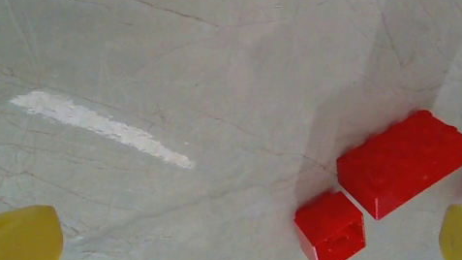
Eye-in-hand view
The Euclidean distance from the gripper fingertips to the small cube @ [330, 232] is 4.6 inches.
